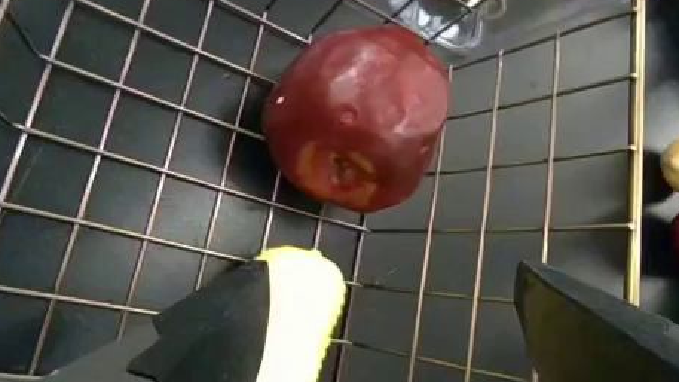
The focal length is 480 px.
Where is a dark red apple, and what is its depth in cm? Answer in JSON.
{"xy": [357, 103], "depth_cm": 17.0}
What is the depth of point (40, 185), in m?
0.175
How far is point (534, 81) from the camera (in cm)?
33.7
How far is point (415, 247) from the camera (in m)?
0.262
